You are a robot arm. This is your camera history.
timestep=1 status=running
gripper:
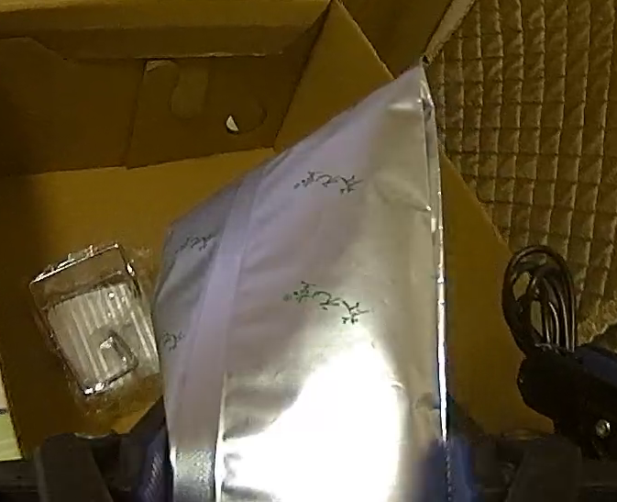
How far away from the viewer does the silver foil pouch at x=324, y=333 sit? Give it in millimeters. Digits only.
125
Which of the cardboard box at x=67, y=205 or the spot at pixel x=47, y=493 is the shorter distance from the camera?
spot at pixel x=47, y=493
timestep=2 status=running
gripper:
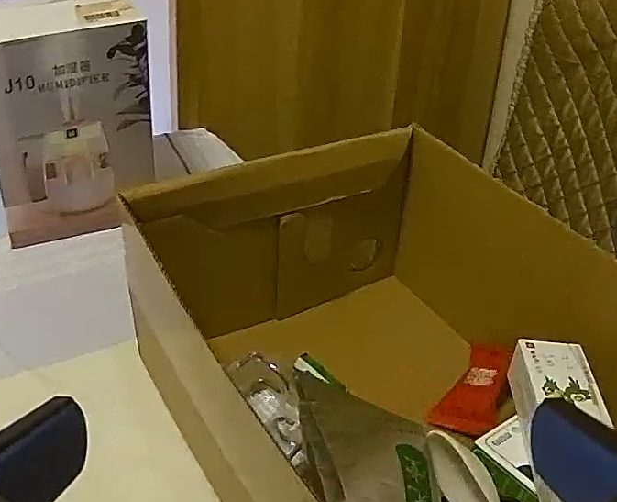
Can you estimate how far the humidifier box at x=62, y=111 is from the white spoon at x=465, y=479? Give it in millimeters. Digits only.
384
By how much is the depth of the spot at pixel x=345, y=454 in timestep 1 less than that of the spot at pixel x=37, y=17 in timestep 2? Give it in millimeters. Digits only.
355
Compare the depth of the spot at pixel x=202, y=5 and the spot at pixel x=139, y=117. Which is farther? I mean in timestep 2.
spot at pixel x=202, y=5
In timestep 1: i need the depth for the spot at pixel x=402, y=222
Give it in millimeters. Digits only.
136
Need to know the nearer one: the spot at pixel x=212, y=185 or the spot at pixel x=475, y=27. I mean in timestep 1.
spot at pixel x=212, y=185
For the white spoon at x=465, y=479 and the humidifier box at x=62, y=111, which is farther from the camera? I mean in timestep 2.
humidifier box
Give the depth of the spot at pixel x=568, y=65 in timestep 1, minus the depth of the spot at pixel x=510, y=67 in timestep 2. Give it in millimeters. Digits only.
-248
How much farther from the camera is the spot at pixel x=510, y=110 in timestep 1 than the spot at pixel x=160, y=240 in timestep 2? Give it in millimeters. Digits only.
358
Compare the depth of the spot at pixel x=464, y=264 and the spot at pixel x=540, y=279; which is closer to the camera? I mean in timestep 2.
spot at pixel x=540, y=279
